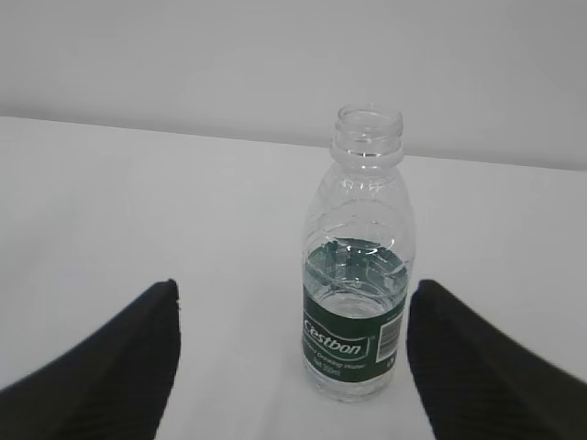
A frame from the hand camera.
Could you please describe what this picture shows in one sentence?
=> A clear plastic Cestbon water bottle with a green label and no cap stands on a white surface, with two dark, blurry gripper fingers at the bottom of the view.
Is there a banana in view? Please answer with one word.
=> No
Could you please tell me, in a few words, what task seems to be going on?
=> Possibly reaching for a bottle.
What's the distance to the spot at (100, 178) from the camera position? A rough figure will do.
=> Approx. 486 millimeters
